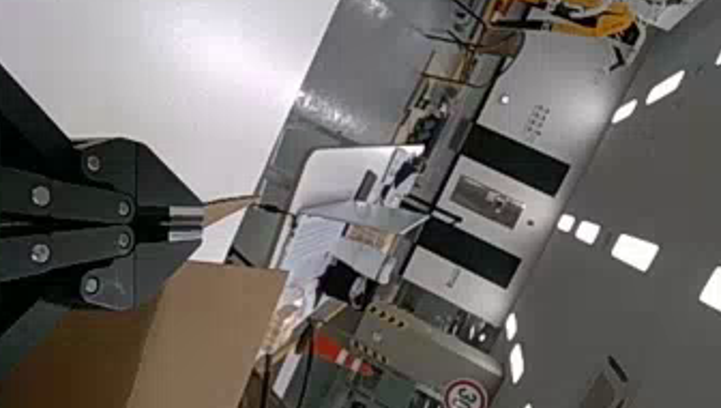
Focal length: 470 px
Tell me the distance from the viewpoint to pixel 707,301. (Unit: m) In this image, the depth of pixel 707,301 is roughly 2.92 meters.
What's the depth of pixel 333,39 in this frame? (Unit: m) From the lens, pixel 333,39 is about 2.62 meters away.
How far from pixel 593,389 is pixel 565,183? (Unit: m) As the crow flies, pixel 565,183 to pixel 593,389 is 6.63 meters.
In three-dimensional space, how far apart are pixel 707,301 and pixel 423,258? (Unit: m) The vector from pixel 707,301 to pixel 423,258 has a length of 7.83 meters.
